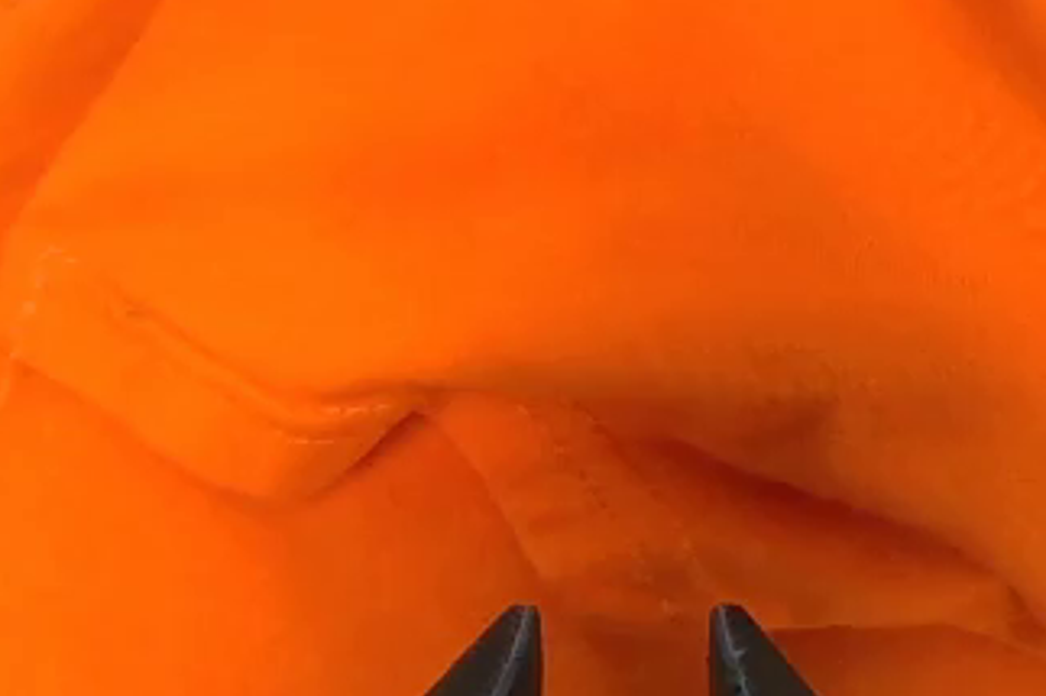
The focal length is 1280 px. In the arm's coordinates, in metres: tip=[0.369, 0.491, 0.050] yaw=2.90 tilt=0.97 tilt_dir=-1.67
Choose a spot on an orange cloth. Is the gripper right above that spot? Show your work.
Orange cloth: at (989, 179)
Going straight down, the gripper lands at: (647, 629)
Error right in the picture ≈ 0.044 m
Error up in the picture ≈ 0.056 m
Picture right, in the arm's axes = (cos(yaw), sin(yaw)) = (cos(2.90), sin(2.90)) = (-0.971, 0.239)
Picture up, in the arm's axes = (-sin(yaw), cos(yaw)) = (-0.239, -0.971)
Move = error right × picture right + error up × picture up = 0.044 × (-0.971, 0.239) + 0.056 × (-0.239, -0.971) = (-0.056, -0.044) m
Goal = tip + move = (0.369, 0.491) + (-0.056, -0.044) = (0.313, 0.447) m
Length of the move = √((-0.056)² + (-0.044)²) = 0.071 m
Lined up (within 0.02 m)? 0.071 ≥ 0.02, so no
